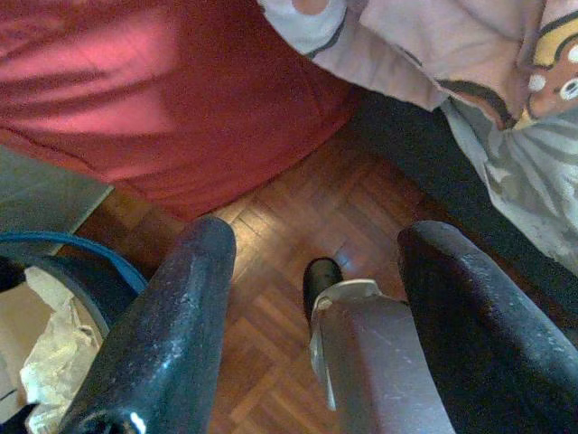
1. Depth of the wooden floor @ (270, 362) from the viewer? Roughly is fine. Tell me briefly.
Roughly 63 centimeters from the viewpoint.
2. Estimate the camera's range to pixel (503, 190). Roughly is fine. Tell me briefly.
40 centimeters from the camera.
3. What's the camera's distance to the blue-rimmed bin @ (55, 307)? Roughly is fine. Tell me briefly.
I'd estimate 47 centimeters.
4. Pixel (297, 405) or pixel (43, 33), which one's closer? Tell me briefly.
That would be pixel (43, 33).
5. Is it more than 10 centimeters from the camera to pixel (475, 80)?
yep
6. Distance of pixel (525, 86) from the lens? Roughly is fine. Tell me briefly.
Pixel (525, 86) sits about 22 centimeters away.
